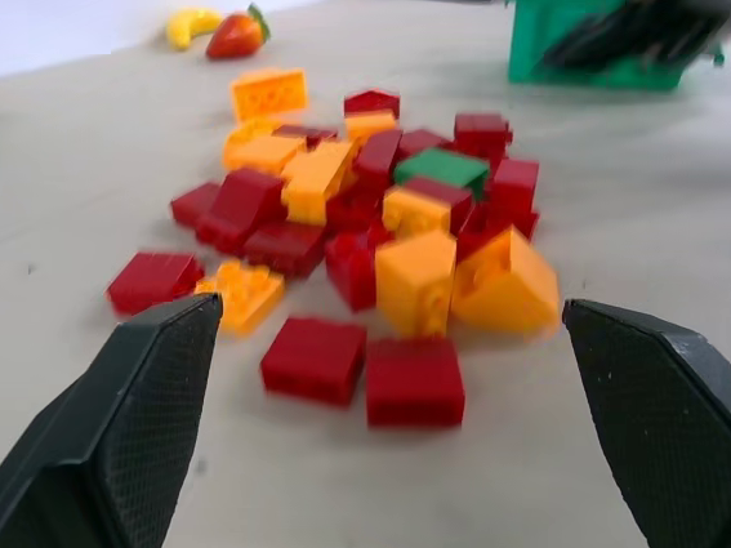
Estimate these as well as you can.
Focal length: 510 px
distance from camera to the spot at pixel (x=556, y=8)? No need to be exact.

0.42 m

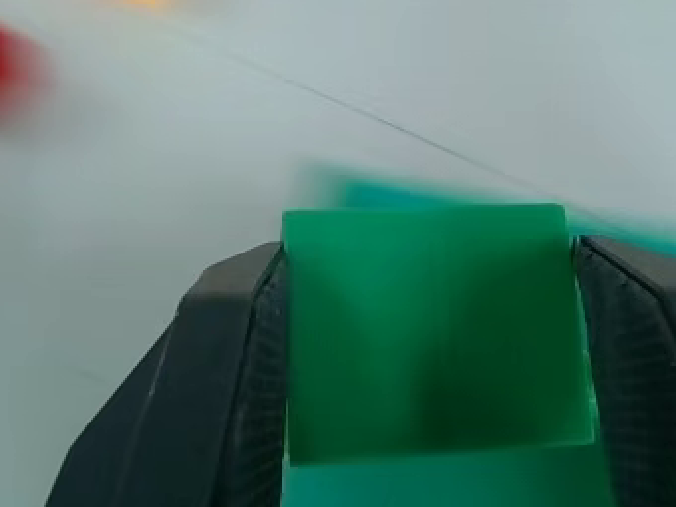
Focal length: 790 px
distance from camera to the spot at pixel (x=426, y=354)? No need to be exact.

0.10 m

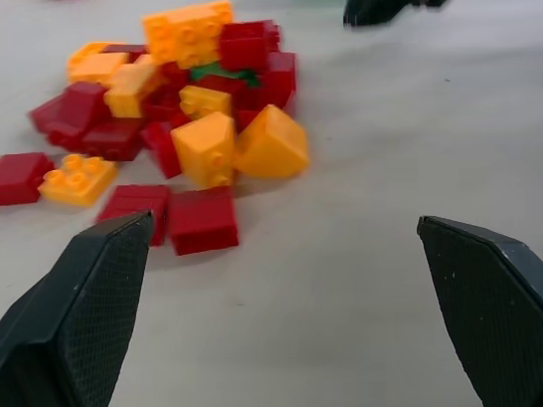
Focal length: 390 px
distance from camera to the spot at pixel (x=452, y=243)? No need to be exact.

0.09 m

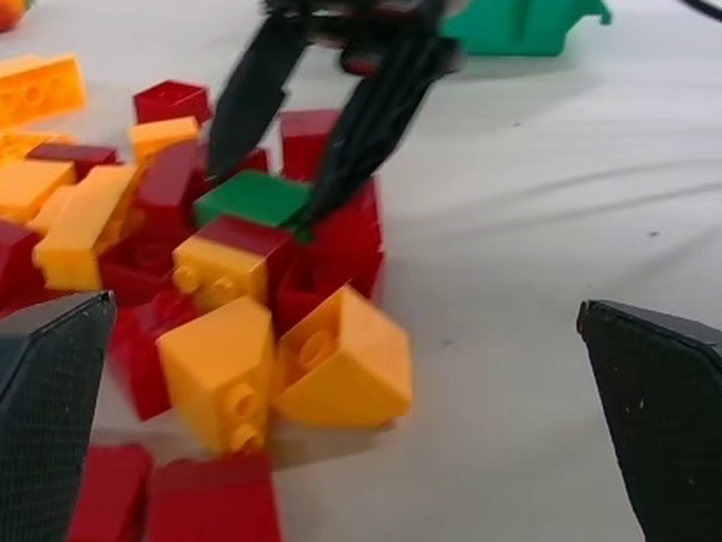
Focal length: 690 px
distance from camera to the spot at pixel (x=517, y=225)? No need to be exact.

0.29 m

